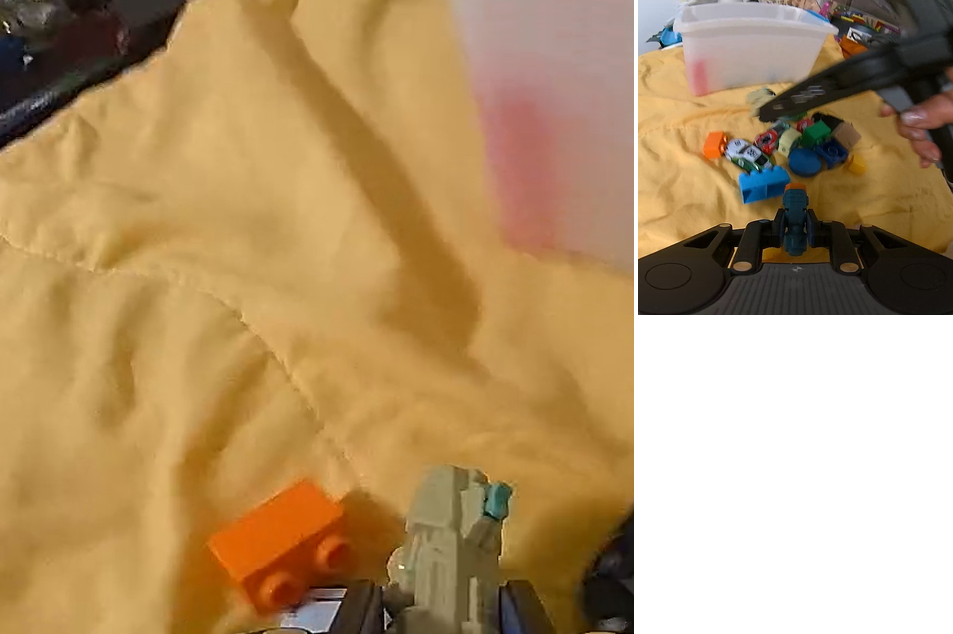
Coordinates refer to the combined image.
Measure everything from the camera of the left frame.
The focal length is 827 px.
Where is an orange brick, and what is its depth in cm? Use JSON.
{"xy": [284, 541], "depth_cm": 19.0}
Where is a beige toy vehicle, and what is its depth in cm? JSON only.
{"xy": [449, 553], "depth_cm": 13.3}
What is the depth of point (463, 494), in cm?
14.2
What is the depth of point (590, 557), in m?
0.197
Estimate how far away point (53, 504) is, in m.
0.215
